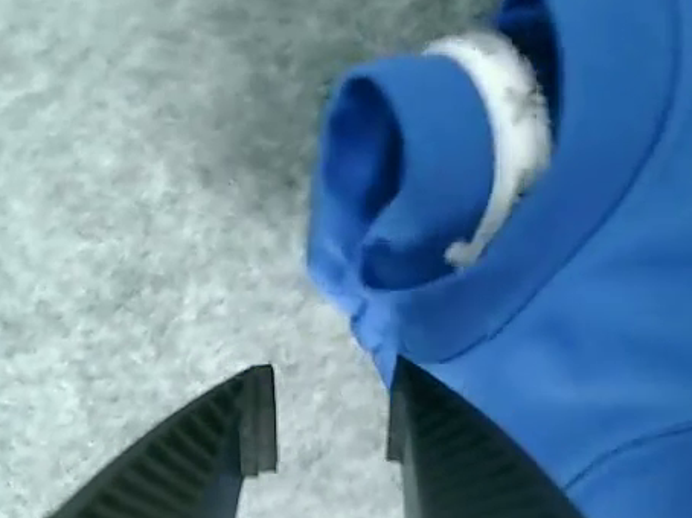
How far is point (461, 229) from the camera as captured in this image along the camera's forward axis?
12.7cm

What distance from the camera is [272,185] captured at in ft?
0.476

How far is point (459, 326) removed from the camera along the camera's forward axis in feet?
0.457

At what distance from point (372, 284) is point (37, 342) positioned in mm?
80

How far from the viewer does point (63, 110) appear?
0.447 ft

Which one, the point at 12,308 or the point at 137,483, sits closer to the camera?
the point at 137,483

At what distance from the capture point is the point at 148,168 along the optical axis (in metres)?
0.142

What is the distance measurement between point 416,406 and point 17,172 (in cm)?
9.4

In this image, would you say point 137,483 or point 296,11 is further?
point 296,11

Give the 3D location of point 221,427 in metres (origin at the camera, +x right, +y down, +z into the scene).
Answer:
(-0.020, 0.027, 0.110)

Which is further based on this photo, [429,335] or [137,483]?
[429,335]

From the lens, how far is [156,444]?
0.103 m

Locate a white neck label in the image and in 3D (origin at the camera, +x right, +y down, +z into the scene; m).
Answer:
[508,115], at (0.028, -0.025, 0.119)

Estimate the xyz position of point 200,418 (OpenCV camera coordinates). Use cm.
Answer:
(-2.4, 2.6, 11.1)

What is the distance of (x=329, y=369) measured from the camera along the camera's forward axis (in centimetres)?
16.4

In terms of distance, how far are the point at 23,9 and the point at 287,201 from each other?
6.2cm

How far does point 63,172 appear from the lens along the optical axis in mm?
141

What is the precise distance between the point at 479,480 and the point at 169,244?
84 mm
